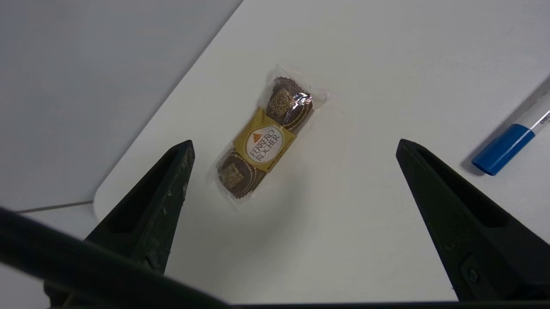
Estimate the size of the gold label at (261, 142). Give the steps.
Real size ≈ 4.1 cm
Endpoints: (247, 161), (276, 123)
Size in the image = √((276 - 247)² + (161 - 123)²) = 48 px
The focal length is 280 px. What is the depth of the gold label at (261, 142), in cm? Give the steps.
Distance = focal length · real size / size in the image = 280 · 4.1 / 48 = 23.9 cm
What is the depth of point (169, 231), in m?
0.087
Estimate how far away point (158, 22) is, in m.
0.249
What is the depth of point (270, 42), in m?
0.273
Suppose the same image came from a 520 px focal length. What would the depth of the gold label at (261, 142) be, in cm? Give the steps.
Distance = focal length · real size / size in the image = 520 · 4.1 / 48 = 44.4 cm
